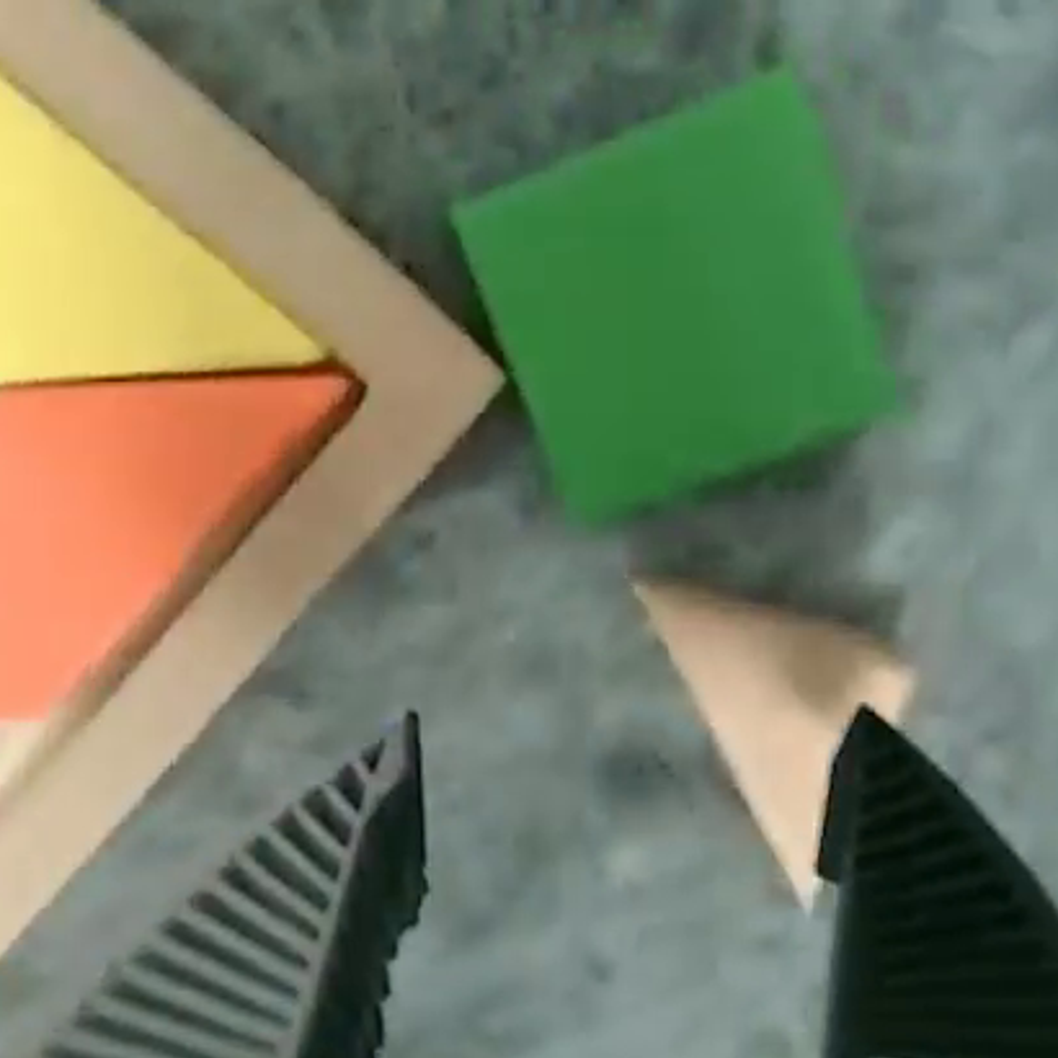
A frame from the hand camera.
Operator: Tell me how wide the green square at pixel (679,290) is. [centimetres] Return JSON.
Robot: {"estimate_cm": 3.5}
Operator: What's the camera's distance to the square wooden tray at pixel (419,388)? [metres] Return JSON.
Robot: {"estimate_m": 0.115}
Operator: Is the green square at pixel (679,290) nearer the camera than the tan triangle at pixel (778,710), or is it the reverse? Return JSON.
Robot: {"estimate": "green square"}
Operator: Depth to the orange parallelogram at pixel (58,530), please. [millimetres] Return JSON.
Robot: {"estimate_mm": 118}
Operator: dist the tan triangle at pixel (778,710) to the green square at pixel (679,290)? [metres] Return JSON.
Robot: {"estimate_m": 0.050}
